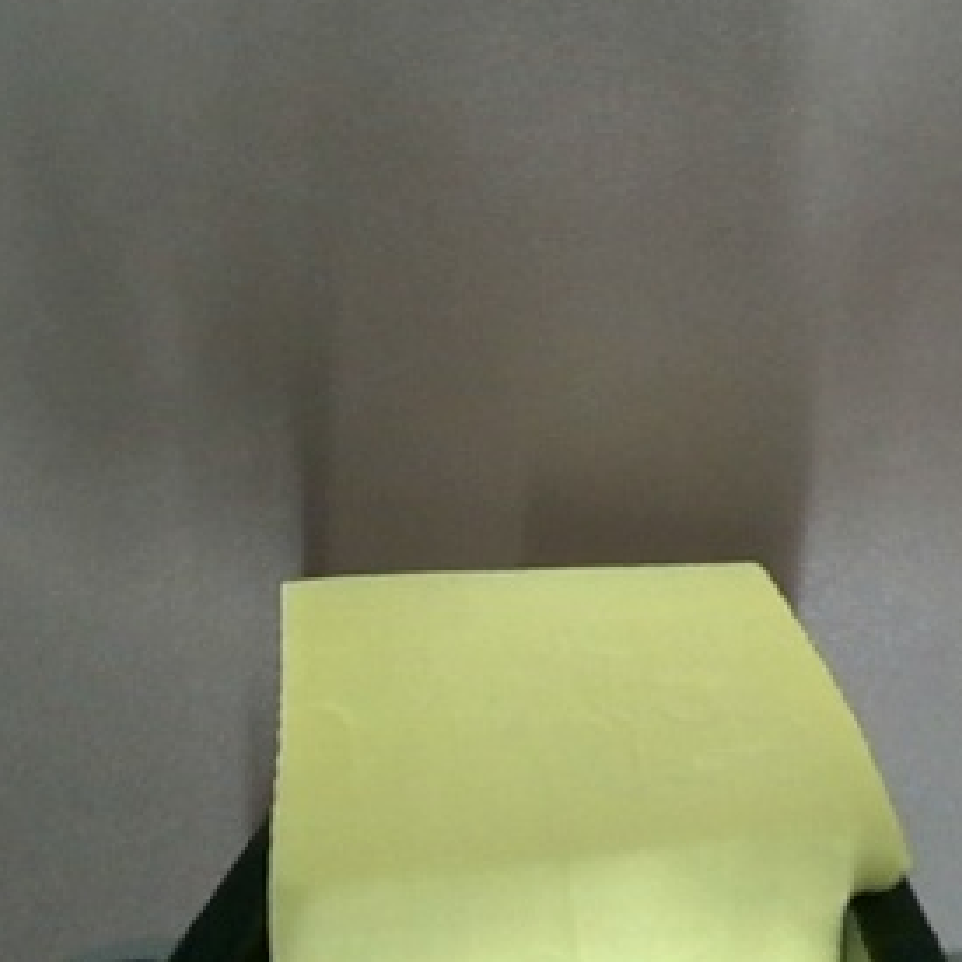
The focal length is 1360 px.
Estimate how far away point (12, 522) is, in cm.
18.8
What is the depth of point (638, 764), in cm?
13.8
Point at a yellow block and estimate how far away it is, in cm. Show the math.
Pixel: (585, 813)
Edges: (274, 900), (844, 900)
Span in the image = 844 - 274 = 570 px
Real span: about 5.4 cm
Depth = focal length * real span / span in the image = 1360 * 5.4 / 570 = 12.9 cm
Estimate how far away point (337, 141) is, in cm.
17.5
